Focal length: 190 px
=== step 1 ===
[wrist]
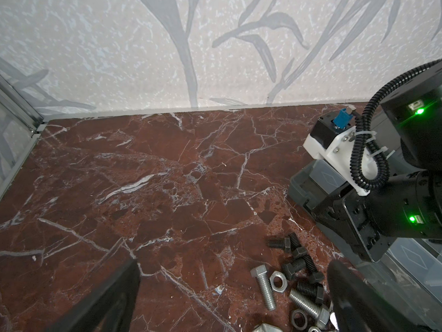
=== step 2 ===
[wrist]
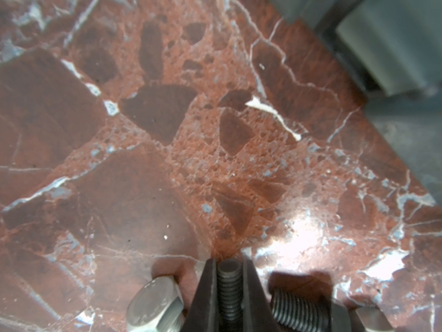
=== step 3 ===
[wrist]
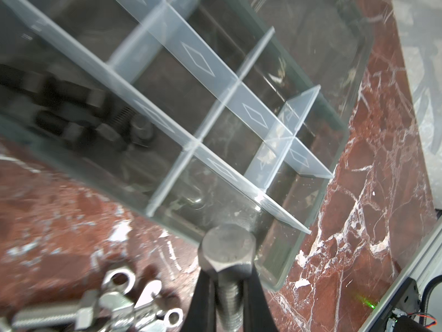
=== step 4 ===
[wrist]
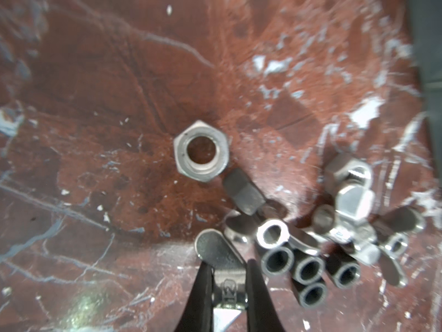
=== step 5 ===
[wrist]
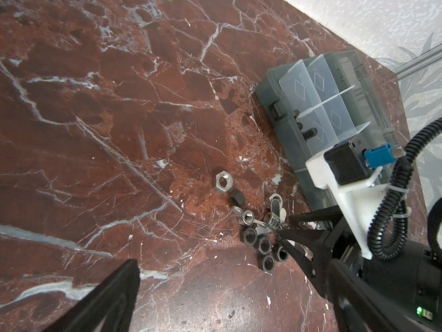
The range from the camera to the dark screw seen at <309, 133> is 30.0 centimetres.
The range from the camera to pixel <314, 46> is 40.9 centimetres.
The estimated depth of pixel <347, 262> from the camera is 14.3 centimetres.
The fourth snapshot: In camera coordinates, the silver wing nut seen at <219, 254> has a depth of 8.8 centimetres.
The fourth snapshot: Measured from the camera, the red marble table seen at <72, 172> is 9.0 centimetres away.
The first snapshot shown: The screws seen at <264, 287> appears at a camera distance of 25.2 centimetres.
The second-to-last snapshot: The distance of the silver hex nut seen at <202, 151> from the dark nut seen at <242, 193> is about 2.9 centimetres.
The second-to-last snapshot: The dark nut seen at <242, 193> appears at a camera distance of 8.2 centimetres.
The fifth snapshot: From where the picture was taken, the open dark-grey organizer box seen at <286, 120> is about 26.8 centimetres away.
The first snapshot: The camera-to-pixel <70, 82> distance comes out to 44.1 centimetres.
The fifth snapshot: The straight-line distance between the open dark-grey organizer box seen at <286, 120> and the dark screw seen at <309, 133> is 6.1 centimetres.
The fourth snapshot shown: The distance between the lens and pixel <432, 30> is 8.2 centimetres.
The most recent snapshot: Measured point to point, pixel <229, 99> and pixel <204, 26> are 11.4 centimetres apart.
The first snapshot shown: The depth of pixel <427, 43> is 40.4 centimetres.
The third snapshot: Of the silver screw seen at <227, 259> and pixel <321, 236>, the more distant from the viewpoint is pixel <321, 236>.
